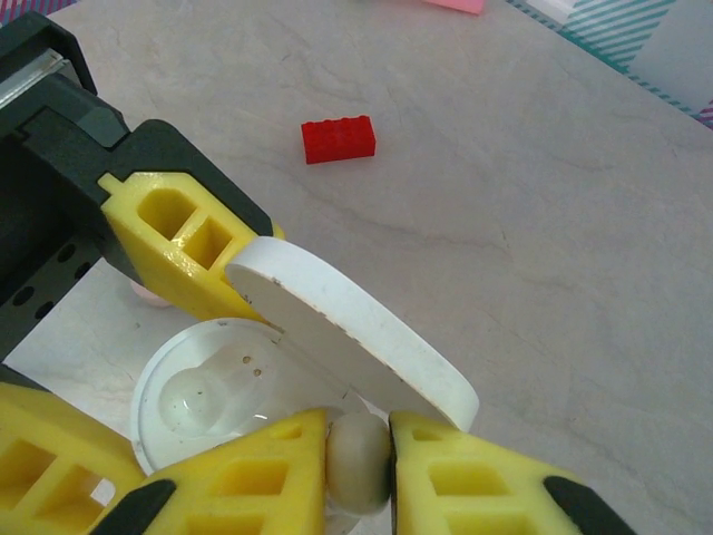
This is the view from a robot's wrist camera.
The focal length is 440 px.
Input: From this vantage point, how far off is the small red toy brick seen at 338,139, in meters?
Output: 0.388m
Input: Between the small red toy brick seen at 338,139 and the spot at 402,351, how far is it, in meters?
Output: 0.341m
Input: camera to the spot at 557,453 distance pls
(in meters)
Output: 0.300m
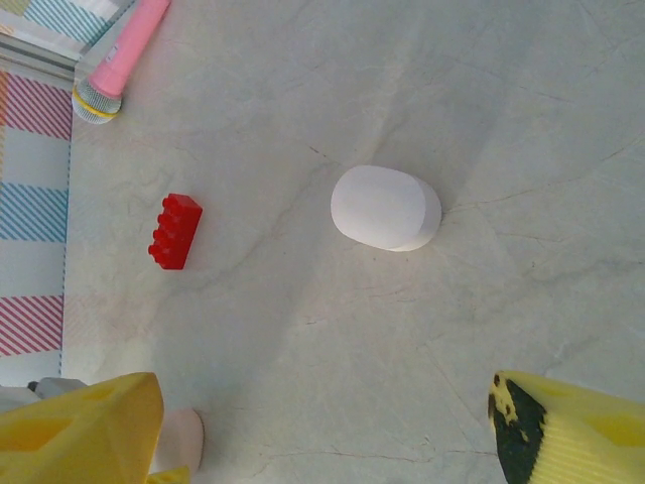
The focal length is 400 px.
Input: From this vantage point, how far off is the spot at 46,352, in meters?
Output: 0.624m
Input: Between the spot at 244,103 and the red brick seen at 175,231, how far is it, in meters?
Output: 0.126m
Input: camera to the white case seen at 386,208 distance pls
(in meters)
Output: 0.198m
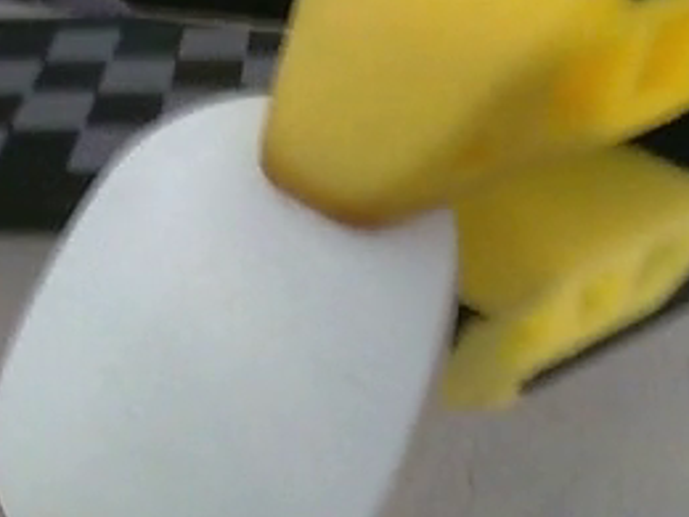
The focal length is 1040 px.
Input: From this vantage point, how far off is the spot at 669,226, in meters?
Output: 0.141m
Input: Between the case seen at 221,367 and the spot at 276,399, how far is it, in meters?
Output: 0.006m
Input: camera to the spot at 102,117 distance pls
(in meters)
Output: 0.537m
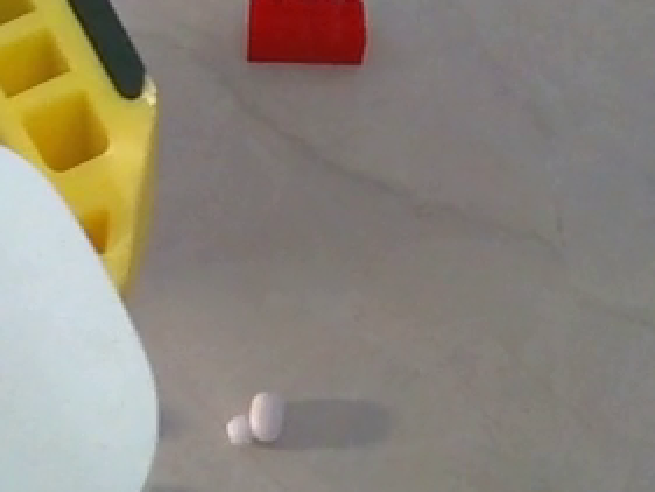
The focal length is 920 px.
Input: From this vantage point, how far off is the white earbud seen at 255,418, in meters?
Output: 0.385m
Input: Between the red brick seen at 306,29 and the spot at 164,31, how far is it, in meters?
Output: 0.082m
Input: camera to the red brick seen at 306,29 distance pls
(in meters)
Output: 0.497m
